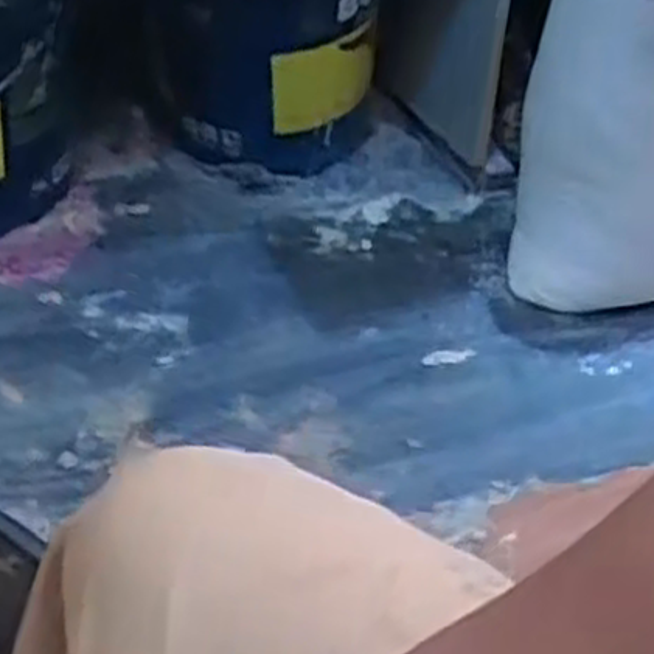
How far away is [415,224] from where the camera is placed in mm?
1365

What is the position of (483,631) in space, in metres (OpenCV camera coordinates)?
(0.049, 0.094, 0.356)

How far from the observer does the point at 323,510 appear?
0.527 metres

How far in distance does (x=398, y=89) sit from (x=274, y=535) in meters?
0.962

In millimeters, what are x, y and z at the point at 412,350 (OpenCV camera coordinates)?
(90, 25, 1216)

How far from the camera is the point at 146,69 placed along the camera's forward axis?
1.365 m

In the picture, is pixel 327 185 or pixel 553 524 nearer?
pixel 553 524

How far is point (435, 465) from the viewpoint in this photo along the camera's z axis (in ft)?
3.602

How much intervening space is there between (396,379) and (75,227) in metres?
0.426

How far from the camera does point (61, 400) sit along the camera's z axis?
117.0 centimetres

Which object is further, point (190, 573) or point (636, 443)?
point (636, 443)

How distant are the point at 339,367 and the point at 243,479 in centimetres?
67.6

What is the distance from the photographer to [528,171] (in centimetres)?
119.1

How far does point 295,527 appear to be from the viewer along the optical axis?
51.6 cm

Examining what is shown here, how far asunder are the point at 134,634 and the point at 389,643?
10.5cm

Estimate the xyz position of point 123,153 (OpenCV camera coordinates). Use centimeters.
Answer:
(-24.7, -21.2, 144.5)

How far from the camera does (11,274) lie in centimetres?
129.4

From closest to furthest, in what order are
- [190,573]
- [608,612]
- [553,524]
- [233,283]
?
1. [608,612]
2. [190,573]
3. [553,524]
4. [233,283]

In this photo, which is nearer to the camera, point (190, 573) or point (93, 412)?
point (190, 573)

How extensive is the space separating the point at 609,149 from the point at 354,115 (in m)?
0.369

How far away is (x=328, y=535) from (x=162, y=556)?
0.245 feet

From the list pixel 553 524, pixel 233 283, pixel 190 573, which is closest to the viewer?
pixel 190 573

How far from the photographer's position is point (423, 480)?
109.1cm
